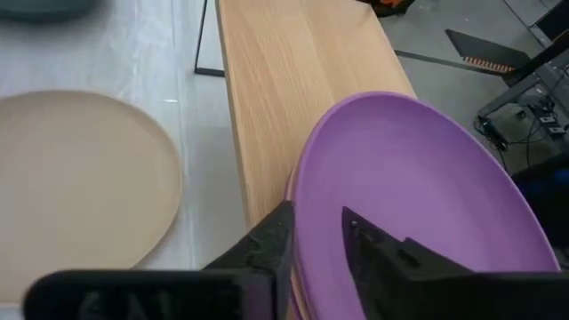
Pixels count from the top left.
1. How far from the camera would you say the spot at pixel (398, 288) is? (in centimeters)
6.1
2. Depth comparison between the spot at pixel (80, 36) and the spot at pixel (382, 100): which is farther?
spot at pixel (80, 36)
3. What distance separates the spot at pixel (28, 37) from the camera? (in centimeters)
31.7
